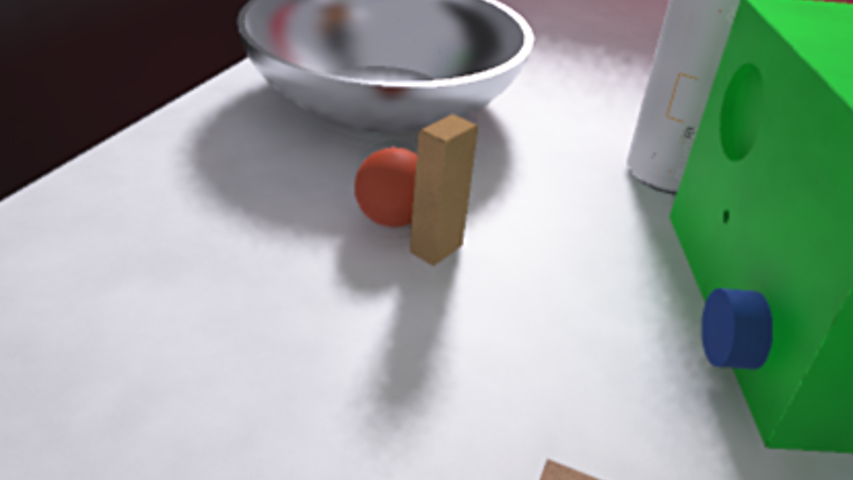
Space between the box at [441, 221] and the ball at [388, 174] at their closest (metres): 0.005
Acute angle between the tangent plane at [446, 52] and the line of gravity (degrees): 51
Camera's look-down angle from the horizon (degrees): 37
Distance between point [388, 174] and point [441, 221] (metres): 0.037
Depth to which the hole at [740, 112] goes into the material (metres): 0.006
